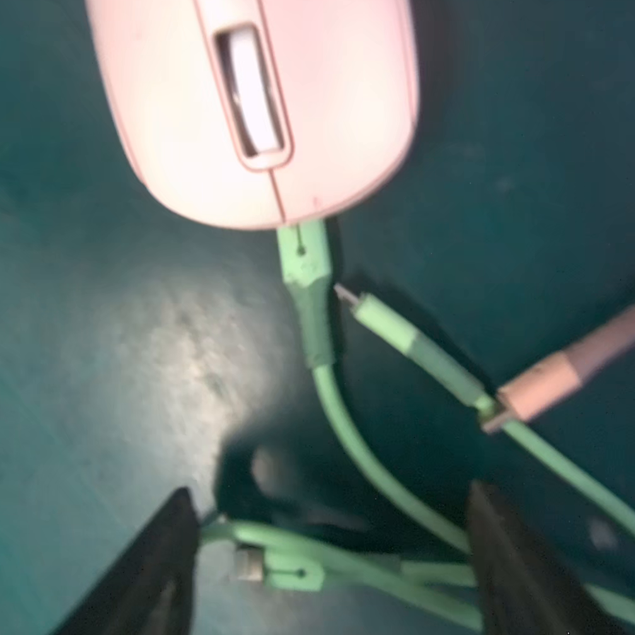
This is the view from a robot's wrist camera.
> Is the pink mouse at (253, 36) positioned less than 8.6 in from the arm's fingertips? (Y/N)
Y
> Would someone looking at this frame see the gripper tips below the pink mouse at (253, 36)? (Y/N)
Y
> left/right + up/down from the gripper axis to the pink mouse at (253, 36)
0.5 in left, 3.5 in up
